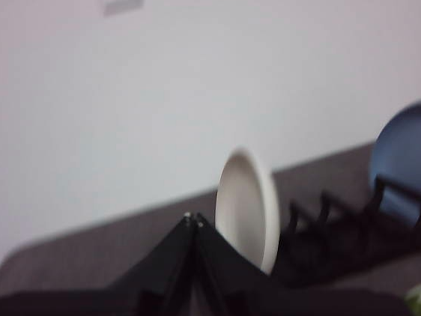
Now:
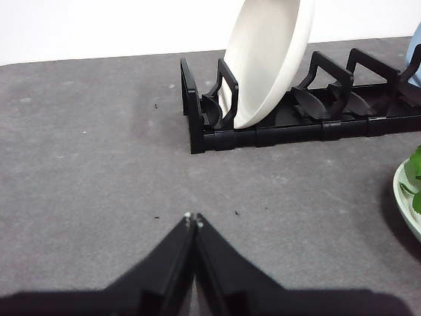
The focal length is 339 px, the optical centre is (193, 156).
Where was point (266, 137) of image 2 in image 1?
hidden
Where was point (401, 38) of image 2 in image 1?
[363, 142]
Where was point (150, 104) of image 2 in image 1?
hidden
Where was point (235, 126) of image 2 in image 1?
hidden
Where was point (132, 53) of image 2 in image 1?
[134, 209]
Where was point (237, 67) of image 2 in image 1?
[229, 228]
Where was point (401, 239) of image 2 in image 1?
out of view
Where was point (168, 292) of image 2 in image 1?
on the gripper
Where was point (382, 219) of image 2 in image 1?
out of view
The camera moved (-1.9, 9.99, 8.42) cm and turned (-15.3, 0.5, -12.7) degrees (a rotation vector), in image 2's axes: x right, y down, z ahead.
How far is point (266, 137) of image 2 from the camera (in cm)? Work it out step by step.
In image 1: hidden, so can't triangulate
Estimated depth ≈ 39.9 cm
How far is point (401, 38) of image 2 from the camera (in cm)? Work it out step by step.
In image 1: (363, 142)
Lens distortion: small
Corrected for the turn = (363, 142) rotated by (15.3, -0.5, 12.7) degrees = (374, 89)
Disparity in y = 89 − 38 = 51 px
Pixels from centre = 89 − 156 = -67 px
Depth = (focal length × move down − pixels from centre × move ahead) / disparity = (339 × 9.99 − (-67) × 8.42) / 51 = (3386.61 − (-564.14)) / 51 = 3950.75 / 51 = 77.5 cm
